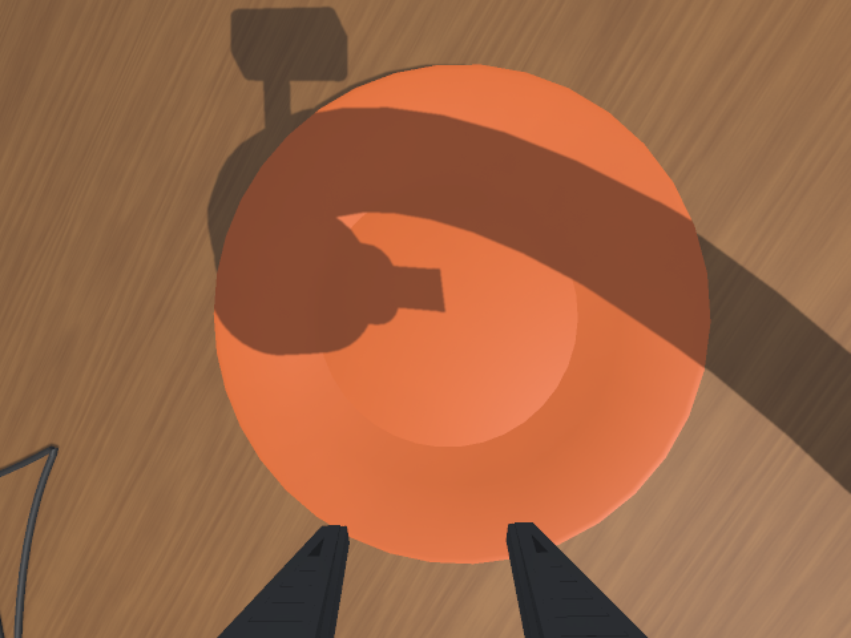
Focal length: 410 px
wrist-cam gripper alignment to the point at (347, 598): Left 49 mm; down 176 mm
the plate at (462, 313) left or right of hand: Right
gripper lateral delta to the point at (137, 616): Left 204 mm
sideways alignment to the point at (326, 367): Left 61 mm
